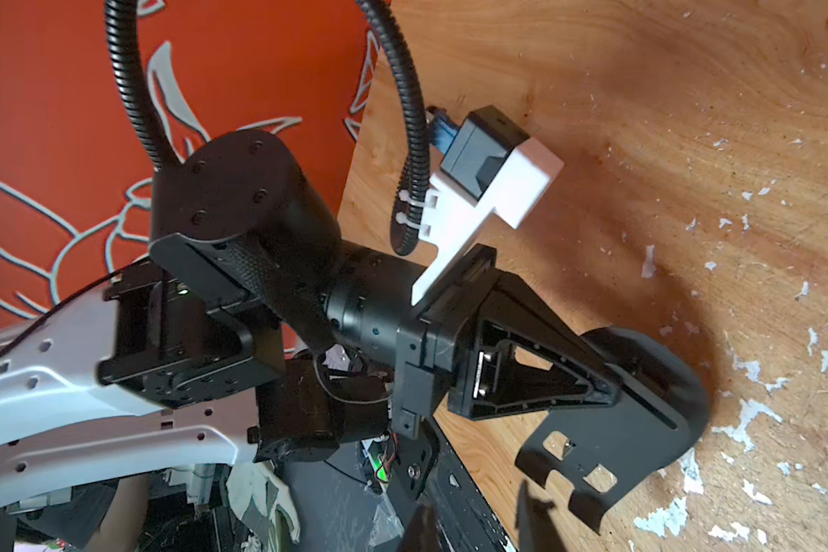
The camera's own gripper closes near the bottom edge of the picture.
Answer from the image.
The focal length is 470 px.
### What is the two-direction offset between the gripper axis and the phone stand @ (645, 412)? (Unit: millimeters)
To line the gripper up with the phone stand @ (645, 412) in its own frame, it should move 84 millimeters to the right and 82 millimeters down.

